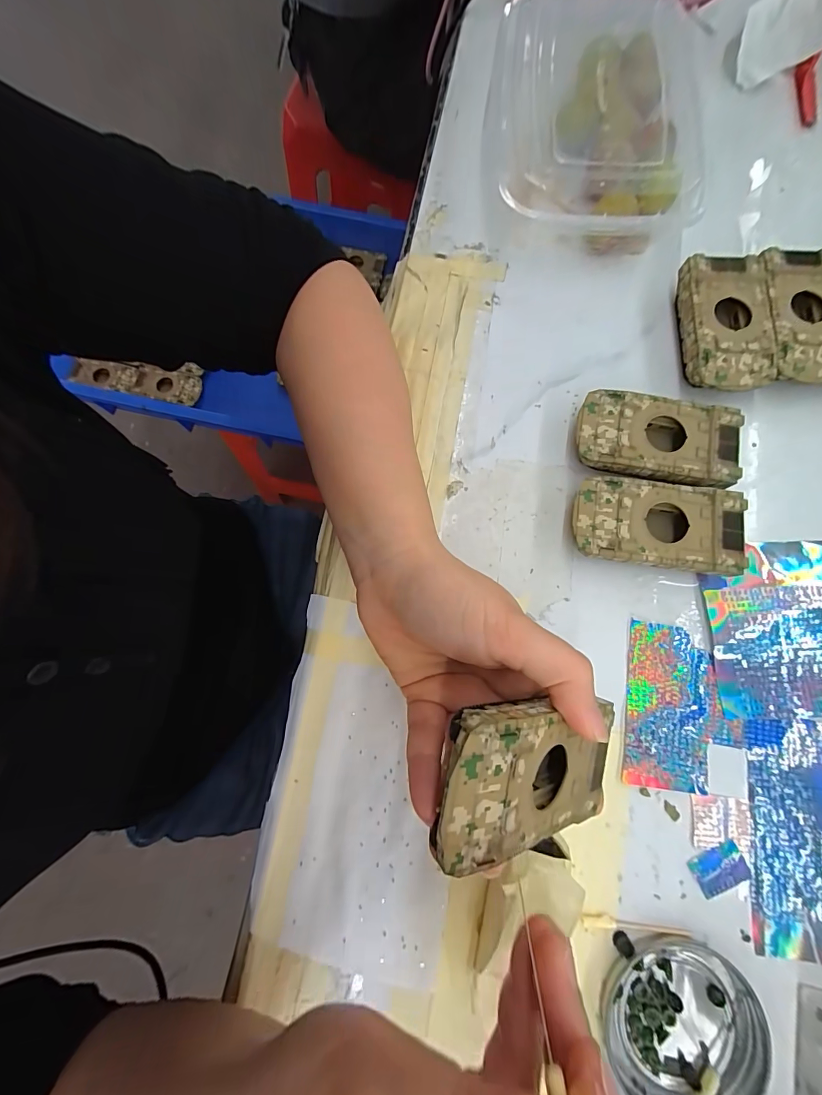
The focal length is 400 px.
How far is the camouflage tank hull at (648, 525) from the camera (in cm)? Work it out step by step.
Edges: (571, 513), (745, 536)
Actual size ≈ 10.8 cm
Apparent size = sqrt((745 - 571)^2 + (536 - 513)^2) = 176 px
Depth = focal length * actual size / apparent size = 400 * 10.8 / 176 = 24.5 cm
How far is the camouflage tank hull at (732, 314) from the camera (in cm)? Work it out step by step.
Edges: (727, 257), (728, 392)
Actual size ≈ 9.2 cm
Apparent size = sqrt((728 - 727)^2 + (392 - 257)^2) = 135 px
Depth = focal length * actual size / apparent size = 400 * 9.2 / 135 = 27.3 cm
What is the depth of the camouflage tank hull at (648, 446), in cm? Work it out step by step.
Edges: (574, 425), (739, 451)
Actual size ≈ 10.8 cm
Apparent size = sqrt((739 - 574)^2 + (451 - 425)^2) = 167 px
Depth = focal length * actual size / apparent size = 400 * 10.8 / 167 = 25.9 cm
